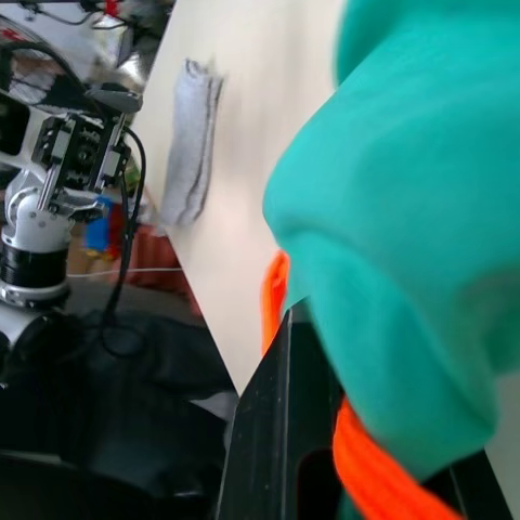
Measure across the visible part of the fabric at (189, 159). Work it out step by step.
Physical size ~ 19.2 cm
Edges: (181, 225), (201, 65)
Size in pixels = sqrt((201 - 181)**2 + (225 - 65)**2) = 161 px
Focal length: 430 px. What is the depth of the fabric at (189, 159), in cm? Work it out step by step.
Depth = focal length * physical size / size in pixels = 430 * 19.2 / 161 = 51.3 cm
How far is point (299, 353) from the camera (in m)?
0.064
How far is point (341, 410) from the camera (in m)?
0.060
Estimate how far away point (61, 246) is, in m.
0.436
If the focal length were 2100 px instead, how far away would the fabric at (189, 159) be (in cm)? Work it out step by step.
Depth = focal length * physical size / size in pixels = 2100 * 19.2 / 161 = 250.4 cm
